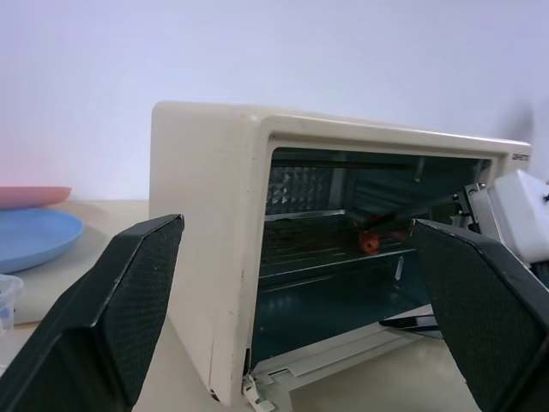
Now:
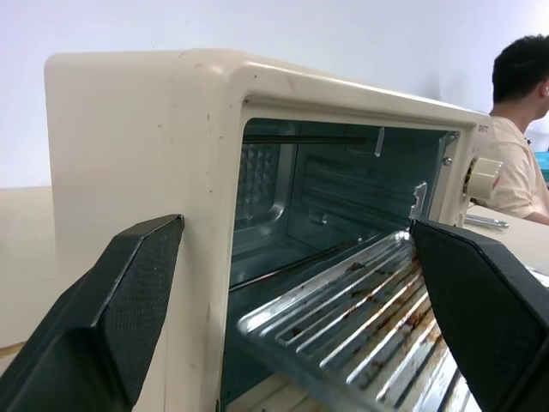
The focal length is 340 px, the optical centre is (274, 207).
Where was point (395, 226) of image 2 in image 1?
hidden
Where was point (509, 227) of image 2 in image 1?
out of view
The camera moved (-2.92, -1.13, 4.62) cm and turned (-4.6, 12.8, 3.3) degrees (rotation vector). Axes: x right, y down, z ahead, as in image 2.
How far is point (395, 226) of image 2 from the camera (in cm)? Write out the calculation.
In image 1: hidden, so can't triangulate
Depth ≈ 36.2 cm
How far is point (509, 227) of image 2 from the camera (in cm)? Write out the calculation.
In image 1: out of view, so can't triangulate
Depth ≈ 66.9 cm
